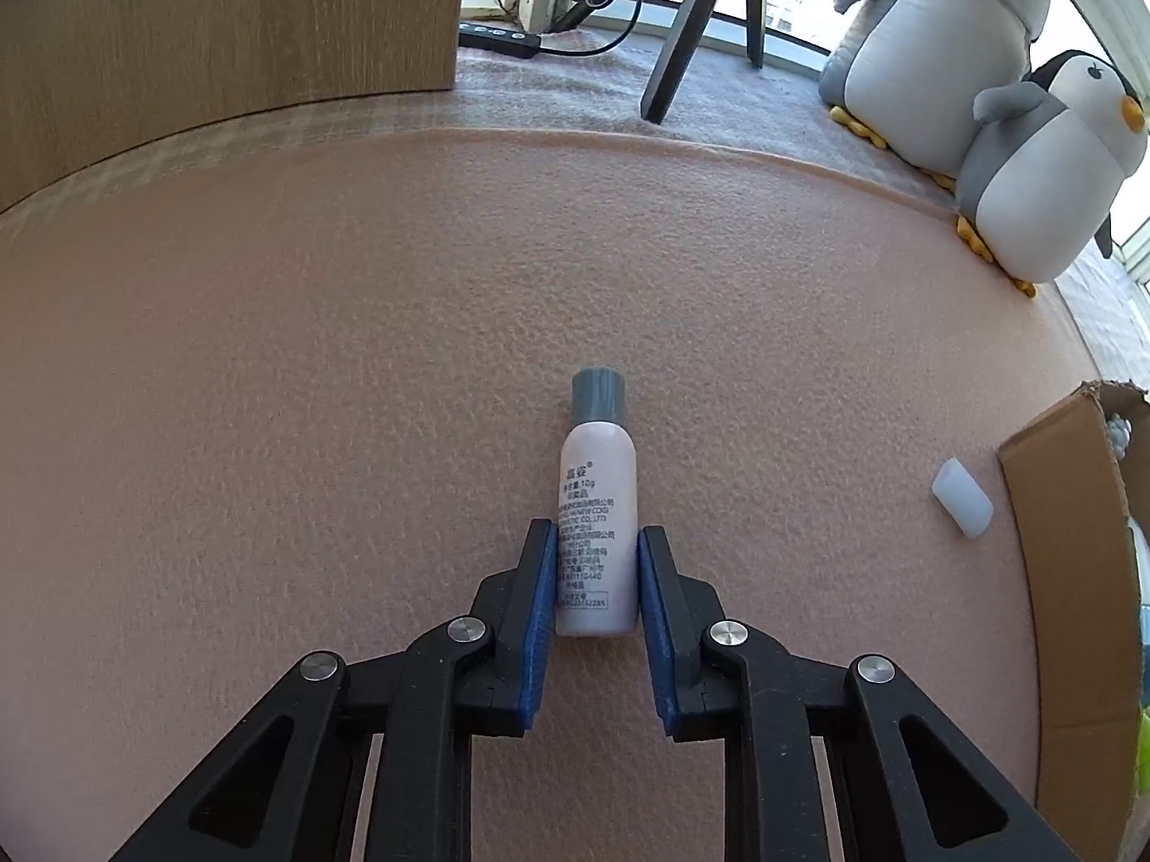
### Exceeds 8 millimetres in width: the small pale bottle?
Yes

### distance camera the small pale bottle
117 millimetres

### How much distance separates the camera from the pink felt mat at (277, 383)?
130 millimetres

